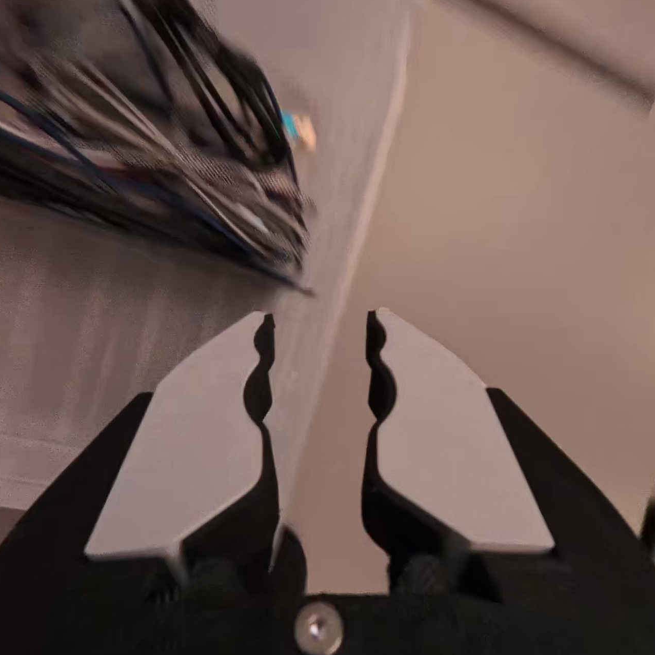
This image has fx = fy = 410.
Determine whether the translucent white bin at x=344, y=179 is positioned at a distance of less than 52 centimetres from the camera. Yep.
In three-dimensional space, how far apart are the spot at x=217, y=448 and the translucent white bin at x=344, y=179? Approximately 25.0 centimetres.
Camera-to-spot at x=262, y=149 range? Approximately 24.9 centimetres.
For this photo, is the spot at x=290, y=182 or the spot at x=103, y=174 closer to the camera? The spot at x=103, y=174.
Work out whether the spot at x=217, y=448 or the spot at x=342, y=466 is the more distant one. The spot at x=342, y=466.
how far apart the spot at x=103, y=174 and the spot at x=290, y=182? Approximately 10.4 centimetres.
